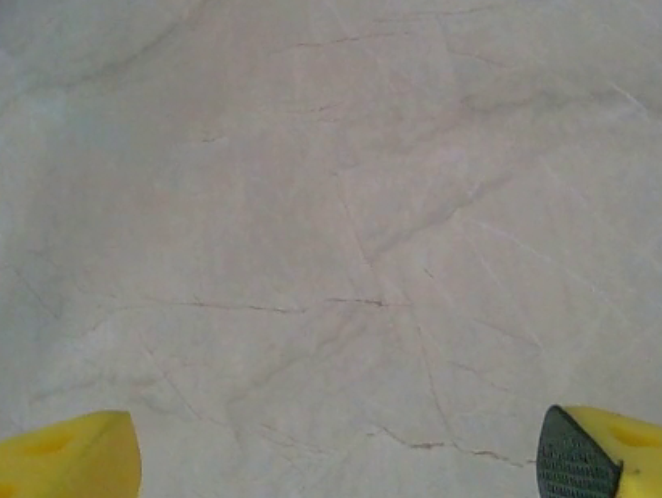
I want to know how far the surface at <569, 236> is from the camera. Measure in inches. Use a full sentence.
The surface at <569, 236> lies at roughly 8.2 in from the camera.
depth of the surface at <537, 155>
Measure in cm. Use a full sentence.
The surface at <537, 155> has a depth from the camera of 21.8 cm.
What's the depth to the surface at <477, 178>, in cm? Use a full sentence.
Measured from the camera, the surface at <477, 178> is 22.9 cm away.
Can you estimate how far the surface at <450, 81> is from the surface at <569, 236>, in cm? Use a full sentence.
Taking depth into account, the surface at <569, 236> and the surface at <450, 81> are 7.5 cm apart.
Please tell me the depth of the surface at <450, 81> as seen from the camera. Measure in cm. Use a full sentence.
The surface at <450, 81> sits 24.0 cm from the camera.
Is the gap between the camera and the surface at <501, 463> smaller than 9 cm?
no
